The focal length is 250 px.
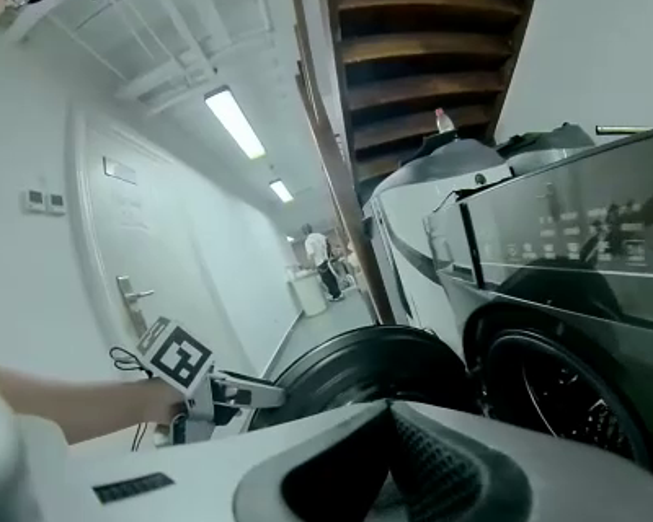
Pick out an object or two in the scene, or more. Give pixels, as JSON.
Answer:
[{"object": "door", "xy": [359, 356]}]

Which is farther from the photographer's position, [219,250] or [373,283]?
[219,250]

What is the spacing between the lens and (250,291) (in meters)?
2.99

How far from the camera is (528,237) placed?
0.20m

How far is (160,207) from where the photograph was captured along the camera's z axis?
1.77 meters

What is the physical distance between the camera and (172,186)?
201.0 cm

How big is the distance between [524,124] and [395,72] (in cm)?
106.1

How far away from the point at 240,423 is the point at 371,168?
2.16 metres

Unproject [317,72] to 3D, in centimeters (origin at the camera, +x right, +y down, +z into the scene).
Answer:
(-12.4, -137.1, 161.4)

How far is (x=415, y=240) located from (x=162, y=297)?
1.53 m

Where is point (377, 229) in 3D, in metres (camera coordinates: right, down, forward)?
(0.235, -0.151, 1.133)

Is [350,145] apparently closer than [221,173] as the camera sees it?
Yes

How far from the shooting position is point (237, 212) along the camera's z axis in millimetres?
3526

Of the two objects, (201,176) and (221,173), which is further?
(221,173)

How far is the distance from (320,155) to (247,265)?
183.1 centimetres

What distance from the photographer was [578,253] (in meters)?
0.14

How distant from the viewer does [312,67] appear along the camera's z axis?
149.2cm

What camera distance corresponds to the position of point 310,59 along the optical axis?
4.774 feet
